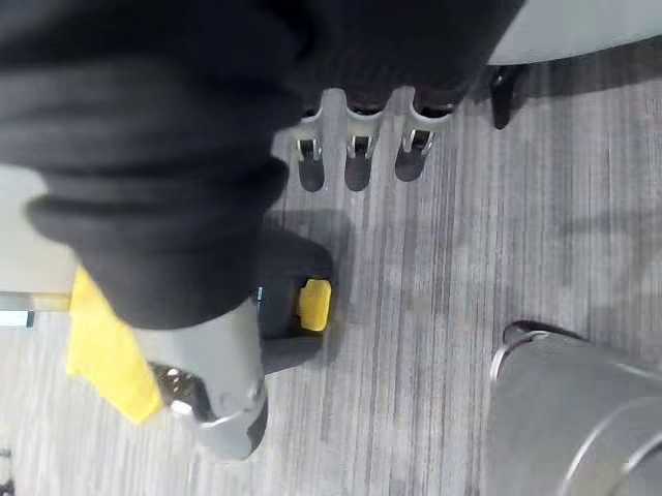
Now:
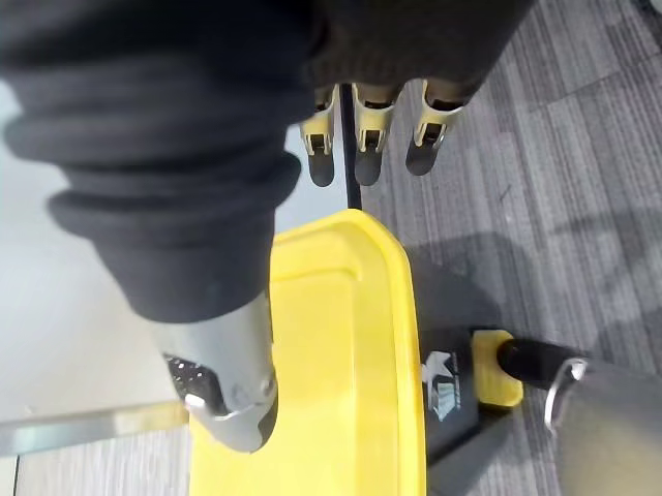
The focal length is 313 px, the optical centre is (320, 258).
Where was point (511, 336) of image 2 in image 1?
[332, 284]
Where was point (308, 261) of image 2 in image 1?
hidden
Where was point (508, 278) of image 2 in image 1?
[342, 245]
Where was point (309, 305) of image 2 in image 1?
hidden
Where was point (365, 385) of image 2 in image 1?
hidden
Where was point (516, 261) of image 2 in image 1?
[349, 234]
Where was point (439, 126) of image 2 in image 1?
on the gripper
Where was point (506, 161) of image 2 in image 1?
hidden
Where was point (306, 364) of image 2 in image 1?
hidden
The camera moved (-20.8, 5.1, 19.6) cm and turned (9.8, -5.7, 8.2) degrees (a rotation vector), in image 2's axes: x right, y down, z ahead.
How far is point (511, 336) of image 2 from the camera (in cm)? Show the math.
In image 1: (332, 284)
Lens distortion: small
Corrected for the turn = (332, 284) rotated by (-9.8, 5.7, -8.2) degrees = (372, 335)
Shift in x = 372 - 511 = -139 px
Pixels from centre = 372 - 320 = 52 px
Depth = (focal length * move right - pixels from centre * move ahead) / shift = (313 * (-20.8) - 52 * 19.6) / (-139) = (-6510.4 - 1019.2) / (-139) = -7529.6 / (-139) = 54.2 cm
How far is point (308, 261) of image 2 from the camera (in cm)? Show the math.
In image 1: hidden, so can't triangulate
Depth ≈ 33.7 cm
